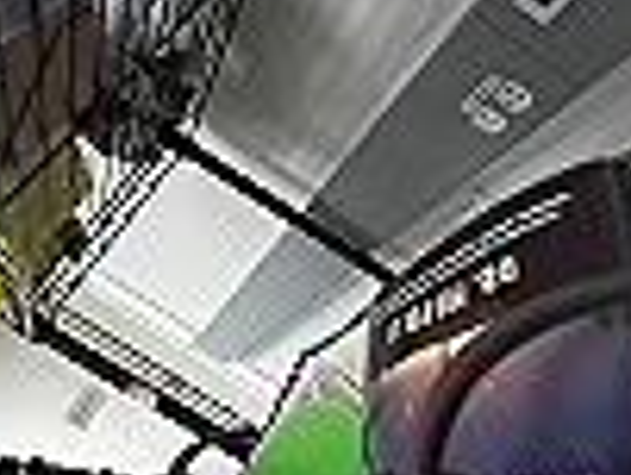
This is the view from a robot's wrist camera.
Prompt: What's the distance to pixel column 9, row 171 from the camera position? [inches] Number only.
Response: 15.7

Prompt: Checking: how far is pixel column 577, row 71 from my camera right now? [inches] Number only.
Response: 18.9

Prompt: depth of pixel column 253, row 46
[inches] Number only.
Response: 27.6

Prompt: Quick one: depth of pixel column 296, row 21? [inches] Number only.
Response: 25.2

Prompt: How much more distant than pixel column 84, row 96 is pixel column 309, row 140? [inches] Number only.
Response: 14.1

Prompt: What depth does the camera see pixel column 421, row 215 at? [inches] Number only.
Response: 29.1

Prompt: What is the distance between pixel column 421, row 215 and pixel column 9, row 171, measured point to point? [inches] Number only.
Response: 19.8

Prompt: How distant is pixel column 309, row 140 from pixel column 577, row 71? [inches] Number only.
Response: 15.3

